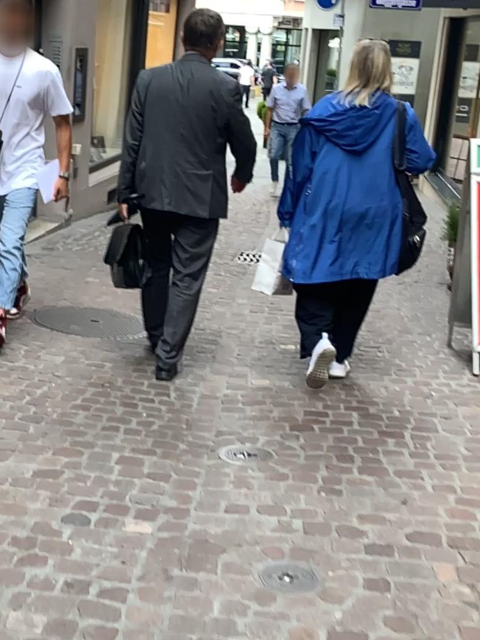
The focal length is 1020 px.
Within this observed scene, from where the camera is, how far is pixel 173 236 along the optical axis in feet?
15.2

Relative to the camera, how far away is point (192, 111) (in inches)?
177

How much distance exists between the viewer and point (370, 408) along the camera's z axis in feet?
14.8

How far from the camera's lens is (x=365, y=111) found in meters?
4.49

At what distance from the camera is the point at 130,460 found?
3.68m

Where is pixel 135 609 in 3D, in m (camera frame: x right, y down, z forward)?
(-0.27, 0.75, 2.66)

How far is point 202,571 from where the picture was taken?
290 cm

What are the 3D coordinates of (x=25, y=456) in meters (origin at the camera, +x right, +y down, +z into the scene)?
(-0.76, 0.49, 3.61)

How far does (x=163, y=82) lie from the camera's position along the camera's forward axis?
451 centimetres

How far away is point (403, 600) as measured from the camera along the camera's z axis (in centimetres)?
283

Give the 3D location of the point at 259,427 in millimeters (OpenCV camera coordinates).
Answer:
(79, 435, 4165)

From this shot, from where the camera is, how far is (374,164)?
14.8 feet
